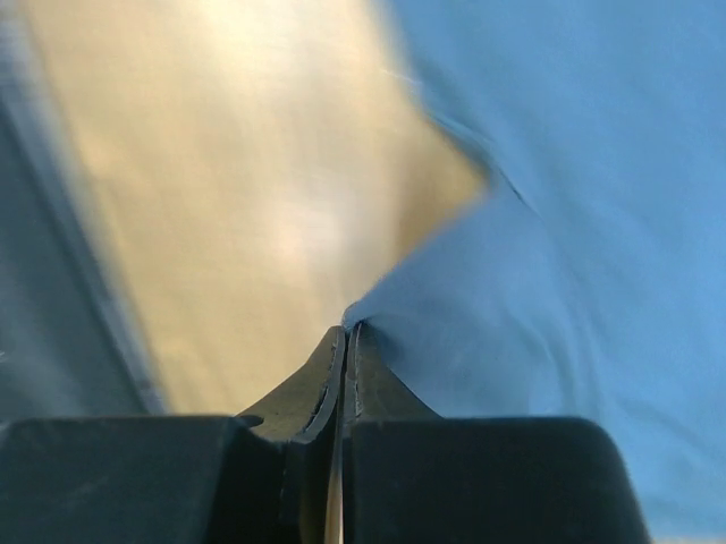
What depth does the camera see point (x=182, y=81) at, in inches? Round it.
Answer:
8 inches
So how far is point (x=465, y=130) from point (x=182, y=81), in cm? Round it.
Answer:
13 centimeters
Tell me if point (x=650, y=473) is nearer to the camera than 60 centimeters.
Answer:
yes
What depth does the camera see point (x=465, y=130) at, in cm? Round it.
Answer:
19 centimeters
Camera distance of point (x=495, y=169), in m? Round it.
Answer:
0.19 meters
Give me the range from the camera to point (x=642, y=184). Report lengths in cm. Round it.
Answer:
19 centimeters
